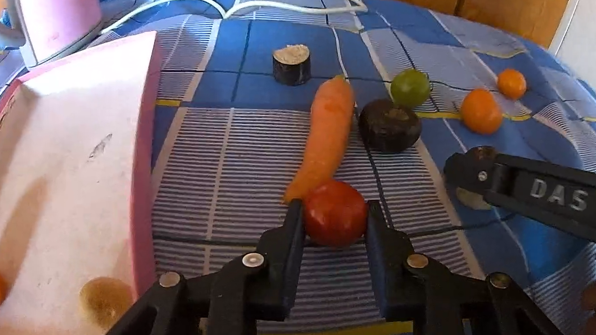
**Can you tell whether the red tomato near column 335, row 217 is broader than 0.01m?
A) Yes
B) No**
A

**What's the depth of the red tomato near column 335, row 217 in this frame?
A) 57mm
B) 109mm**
B

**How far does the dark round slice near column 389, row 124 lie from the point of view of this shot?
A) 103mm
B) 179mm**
B

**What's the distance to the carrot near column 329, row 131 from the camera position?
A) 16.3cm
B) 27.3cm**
A

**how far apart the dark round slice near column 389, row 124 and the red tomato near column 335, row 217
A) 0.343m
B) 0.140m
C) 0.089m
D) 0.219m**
C

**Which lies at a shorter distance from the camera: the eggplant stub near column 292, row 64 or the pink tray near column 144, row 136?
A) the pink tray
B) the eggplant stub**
A

